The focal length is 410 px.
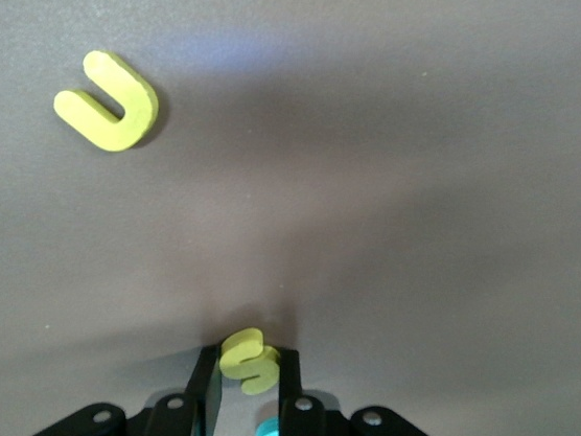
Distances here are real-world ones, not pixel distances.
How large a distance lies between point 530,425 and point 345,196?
0.145 metres

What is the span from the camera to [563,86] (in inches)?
5.30

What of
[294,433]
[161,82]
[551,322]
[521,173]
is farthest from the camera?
[551,322]

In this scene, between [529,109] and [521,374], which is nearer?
[529,109]

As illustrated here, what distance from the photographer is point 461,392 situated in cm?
17.5

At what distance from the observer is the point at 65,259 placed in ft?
0.450

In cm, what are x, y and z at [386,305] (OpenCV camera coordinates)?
(3.7, 3.4, 15.6)

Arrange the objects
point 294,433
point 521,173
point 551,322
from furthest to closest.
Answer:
1. point 551,322
2. point 521,173
3. point 294,433

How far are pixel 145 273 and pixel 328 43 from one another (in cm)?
9.8

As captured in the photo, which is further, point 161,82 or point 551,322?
point 551,322

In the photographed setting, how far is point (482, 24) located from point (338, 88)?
48 mm

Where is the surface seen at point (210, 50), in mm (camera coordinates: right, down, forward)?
(-24, -50, 121)

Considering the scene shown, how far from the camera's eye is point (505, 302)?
0.529 ft

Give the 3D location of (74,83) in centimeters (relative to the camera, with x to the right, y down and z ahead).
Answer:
(-6.5, -4.0, 12.0)

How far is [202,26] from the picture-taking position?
0.388ft

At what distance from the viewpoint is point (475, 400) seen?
0.177 m

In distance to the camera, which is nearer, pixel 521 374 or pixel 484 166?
pixel 484 166

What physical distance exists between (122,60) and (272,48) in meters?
0.044

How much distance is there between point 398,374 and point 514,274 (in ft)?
0.201

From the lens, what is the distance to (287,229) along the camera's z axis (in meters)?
0.142

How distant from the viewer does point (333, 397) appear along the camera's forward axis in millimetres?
169

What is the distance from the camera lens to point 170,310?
14.8 cm

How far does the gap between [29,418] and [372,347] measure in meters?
0.142
